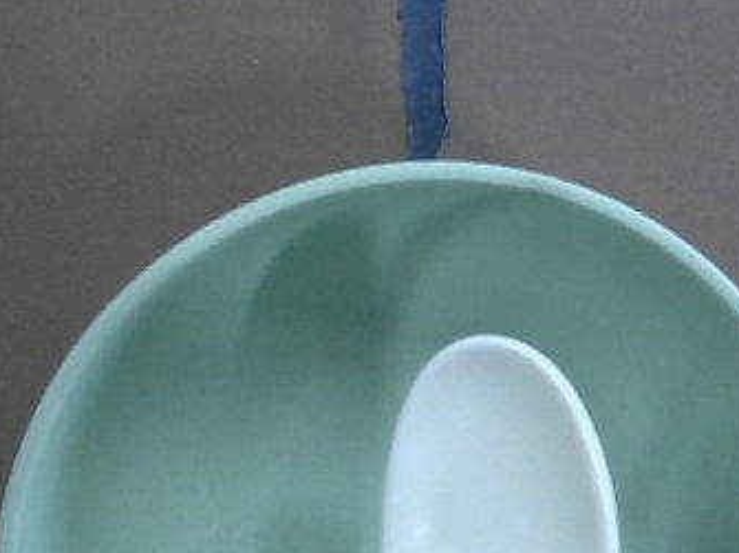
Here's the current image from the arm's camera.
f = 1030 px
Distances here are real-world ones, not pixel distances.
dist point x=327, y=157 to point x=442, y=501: 8.6 centimetres
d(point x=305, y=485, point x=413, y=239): 5.3 centimetres
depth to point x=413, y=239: 19.5 centimetres
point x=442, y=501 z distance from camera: 14.5 centimetres
